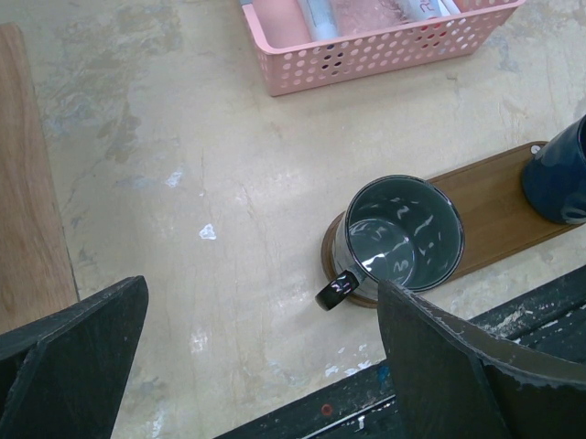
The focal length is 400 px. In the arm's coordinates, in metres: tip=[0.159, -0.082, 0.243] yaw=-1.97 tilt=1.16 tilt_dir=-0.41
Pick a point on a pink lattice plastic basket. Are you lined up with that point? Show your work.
Pink lattice plastic basket: pixel (306, 66)
Going straight down, the gripper lands at: (262, 327)
Error right in the picture ≈ 0.038 m
Error up in the picture ≈ 0.259 m
Picture right, in the arm's axes = (cos(yaw), sin(yaw)) = (cos(-1.97), sin(-1.97)) = (-0.389, -0.921)
Picture up, in the arm's axes = (-sin(yaw), cos(yaw)) = (0.921, -0.389)
Move = error right * picture right + error up * picture up = 0.038 * (-0.389, -0.921) + 0.259 * (0.921, -0.389) = (0.224, -0.136) m
New position = tip + move = (0.159, -0.082) + (0.224, -0.136) = (0.383, -0.218) m
Distance to move = sqrt(0.224^2 + (-0.136)^2) = 0.262 m
Lined up (within 0.02 m)? 0.262 >= 0.02, so no
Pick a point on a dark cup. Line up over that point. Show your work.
Dark cup: pixel (581, 194)
Going straight down, the gripper lands at: (262, 327)
Error right in the picture ≈ 0.275 m
Error up in the picture ≈ 0.110 m
Picture right, in the arm's axes = (cos(yaw), sin(yaw)) = (cos(-1.97), sin(-1.97)) = (-0.389, -0.921)
Picture up, in the arm's axes = (-sin(yaw), cos(yaw)) = (0.921, -0.389)
Move = error right * picture right + error up * picture up = 0.275 * (-0.389, -0.921) + 0.110 * (0.921, -0.389) = (-0.006, -0.296) m
New position = tip + move = (0.159, -0.082) + (-0.006, -0.296) = (0.153, -0.378) m
Distance to move = sqrt((-0.006)^2 + (-0.296)^2) = 0.296 m
Lined up already (within 0.02 m)? 0.296 >= 0.02, so no
